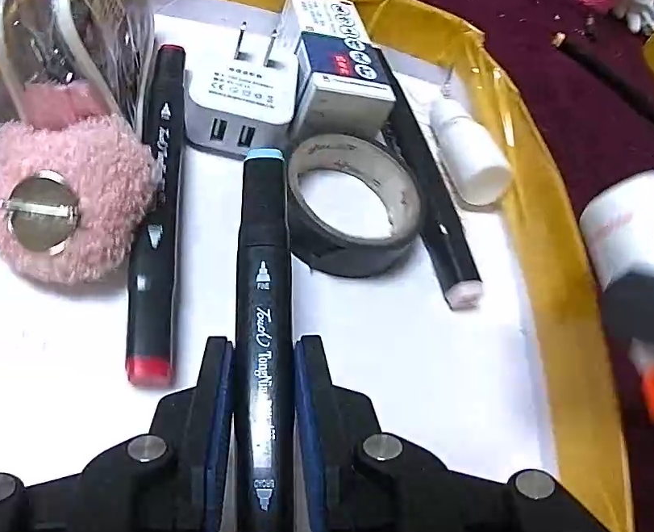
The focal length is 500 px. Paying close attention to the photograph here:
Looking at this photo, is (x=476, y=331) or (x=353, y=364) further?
(x=476, y=331)

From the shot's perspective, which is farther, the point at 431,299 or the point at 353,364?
the point at 431,299

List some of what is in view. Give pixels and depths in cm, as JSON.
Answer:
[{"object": "teal-capped marker", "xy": [263, 325], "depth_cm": 12.2}, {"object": "yellow-rimmed tray", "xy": [572, 248], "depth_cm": 17.3}, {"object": "tape roll", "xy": [360, 204], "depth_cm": 19.7}]

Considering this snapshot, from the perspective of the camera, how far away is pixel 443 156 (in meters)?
0.224

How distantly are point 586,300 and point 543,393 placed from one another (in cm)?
4.0

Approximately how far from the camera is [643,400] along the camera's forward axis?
0.678 feet

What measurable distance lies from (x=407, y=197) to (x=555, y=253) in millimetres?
64

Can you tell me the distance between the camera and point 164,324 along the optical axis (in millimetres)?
135

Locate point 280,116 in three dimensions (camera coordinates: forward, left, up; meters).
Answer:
(0.174, 0.016, 0.054)

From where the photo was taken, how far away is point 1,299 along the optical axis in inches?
5.04

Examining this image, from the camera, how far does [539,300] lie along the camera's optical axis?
19.0cm

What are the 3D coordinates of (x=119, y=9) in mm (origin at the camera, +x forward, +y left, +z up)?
(152, 74, 94)

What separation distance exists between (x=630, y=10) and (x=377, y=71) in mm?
593

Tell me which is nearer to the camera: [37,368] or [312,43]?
[37,368]

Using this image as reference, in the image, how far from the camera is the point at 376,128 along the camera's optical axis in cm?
19.6

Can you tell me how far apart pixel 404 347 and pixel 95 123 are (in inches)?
4.93

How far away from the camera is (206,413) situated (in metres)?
0.093

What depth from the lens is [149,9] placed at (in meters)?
0.186
